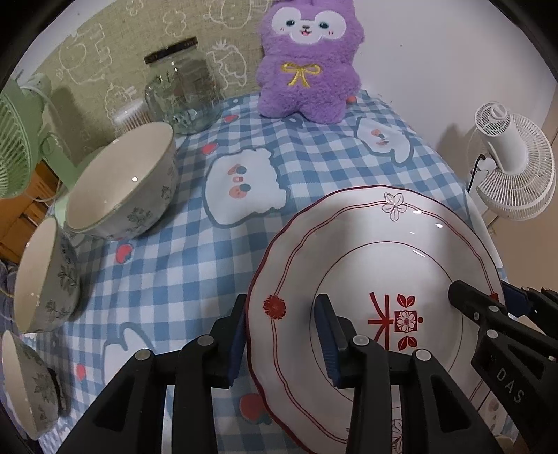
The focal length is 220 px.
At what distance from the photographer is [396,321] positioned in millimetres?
118

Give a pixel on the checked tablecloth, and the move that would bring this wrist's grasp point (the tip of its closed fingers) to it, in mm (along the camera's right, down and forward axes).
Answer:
(181, 276), offset (-79, -10, 25)

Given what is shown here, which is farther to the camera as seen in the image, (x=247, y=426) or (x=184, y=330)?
(x=184, y=330)

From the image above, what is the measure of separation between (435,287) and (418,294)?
0.057 feet

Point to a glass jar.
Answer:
(181,90)

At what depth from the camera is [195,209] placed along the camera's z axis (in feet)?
0.61

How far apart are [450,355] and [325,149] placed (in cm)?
22.2

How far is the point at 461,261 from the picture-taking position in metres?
0.12

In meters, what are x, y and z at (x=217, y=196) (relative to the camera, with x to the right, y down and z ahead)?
(-0.060, -0.045, 0.191)

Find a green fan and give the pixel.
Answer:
(17, 139)

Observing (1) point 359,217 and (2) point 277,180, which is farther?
(2) point 277,180

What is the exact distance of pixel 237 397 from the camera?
0.367 ft

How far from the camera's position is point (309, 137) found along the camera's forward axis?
224 millimetres

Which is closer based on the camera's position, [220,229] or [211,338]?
[211,338]

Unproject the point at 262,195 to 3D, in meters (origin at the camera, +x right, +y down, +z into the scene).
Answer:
(-0.017, -0.043, 0.186)

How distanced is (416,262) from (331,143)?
157mm

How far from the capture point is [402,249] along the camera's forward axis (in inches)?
5.55

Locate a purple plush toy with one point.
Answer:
(307, 63)

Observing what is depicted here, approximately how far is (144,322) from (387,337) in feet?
0.59

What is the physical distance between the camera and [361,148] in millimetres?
210

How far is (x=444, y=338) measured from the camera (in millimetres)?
105
